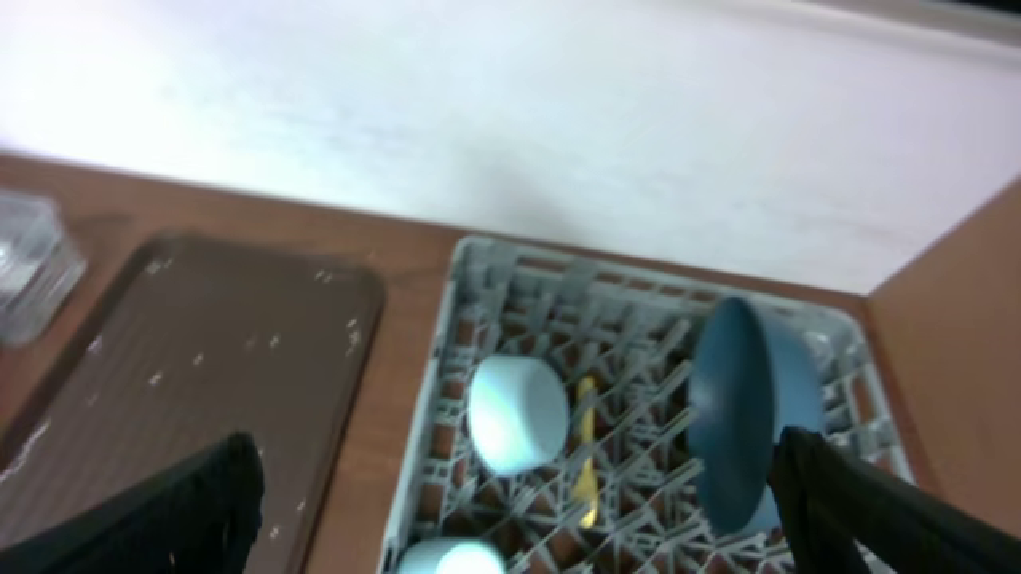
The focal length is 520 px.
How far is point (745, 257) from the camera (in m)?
0.733
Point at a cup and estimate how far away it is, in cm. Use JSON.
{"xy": [519, 416], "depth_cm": 46.0}
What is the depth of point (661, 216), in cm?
68.0
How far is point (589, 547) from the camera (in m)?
0.504
